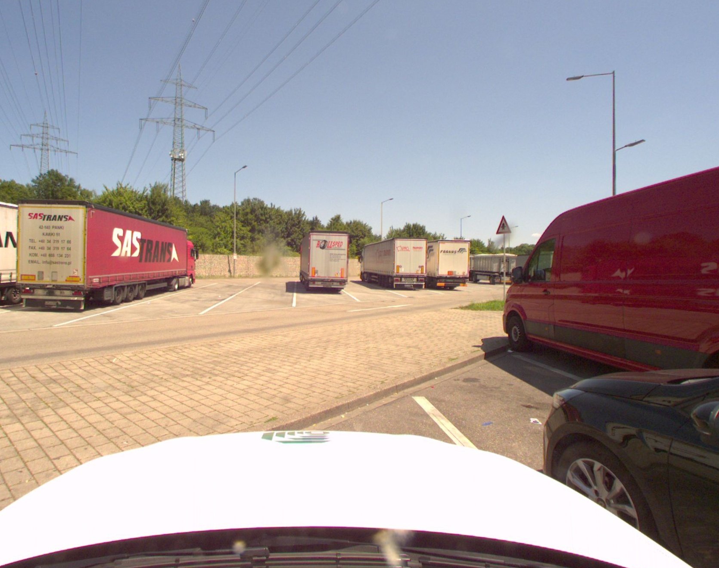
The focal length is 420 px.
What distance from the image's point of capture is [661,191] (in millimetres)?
5345

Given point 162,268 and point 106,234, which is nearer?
point 106,234

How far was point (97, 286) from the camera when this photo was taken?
14.5 meters

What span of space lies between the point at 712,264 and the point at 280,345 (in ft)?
19.5

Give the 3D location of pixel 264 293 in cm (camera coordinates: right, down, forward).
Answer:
(-594, 61, 2504)

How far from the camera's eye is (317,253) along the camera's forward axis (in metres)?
26.6

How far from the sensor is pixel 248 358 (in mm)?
6604

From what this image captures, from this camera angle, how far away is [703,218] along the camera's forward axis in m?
4.75

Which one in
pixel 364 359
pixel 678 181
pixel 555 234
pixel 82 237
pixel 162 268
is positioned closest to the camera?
pixel 678 181

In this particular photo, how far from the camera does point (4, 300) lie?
1468 cm

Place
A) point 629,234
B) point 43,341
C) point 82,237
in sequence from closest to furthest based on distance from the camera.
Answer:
point 629,234
point 43,341
point 82,237

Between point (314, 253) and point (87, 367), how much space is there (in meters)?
21.3

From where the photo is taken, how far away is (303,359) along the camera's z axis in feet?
21.7

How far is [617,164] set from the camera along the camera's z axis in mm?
25247

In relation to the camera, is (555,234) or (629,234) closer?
(629,234)

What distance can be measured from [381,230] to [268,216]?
21.5 metres

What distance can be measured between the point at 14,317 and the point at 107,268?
3.67 m

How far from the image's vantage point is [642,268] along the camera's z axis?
18.1 ft

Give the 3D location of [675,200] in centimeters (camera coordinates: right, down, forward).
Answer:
(331, -89, 510)

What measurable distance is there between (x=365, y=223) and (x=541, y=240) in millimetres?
67426

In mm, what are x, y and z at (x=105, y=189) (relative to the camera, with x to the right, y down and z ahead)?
(-27099, -9901, 40405)

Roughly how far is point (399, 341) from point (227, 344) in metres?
3.46

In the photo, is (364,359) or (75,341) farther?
(75,341)
